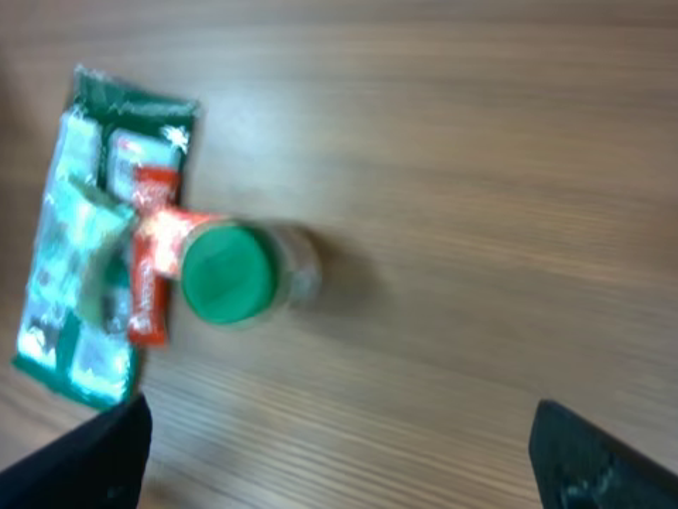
Give me the depth of pixel (x=342, y=224). [mm]
Looks like 339 millimetres.

What's the distance from my viewpoint to pixel (x=544, y=313) (mm)?
Roughly 296 millimetres.

Camera-to-pixel (x=78, y=481) range (mm)?
About 70 millimetres.

Based on this photo, what's the distance between pixel (x=342, y=224) and pixel (x=544, y=313) (mm)?
Straight line: 150 millimetres.

Give me the range from the camera to pixel (x=291, y=47). [mm]
It's roughly 344 millimetres from the lens.

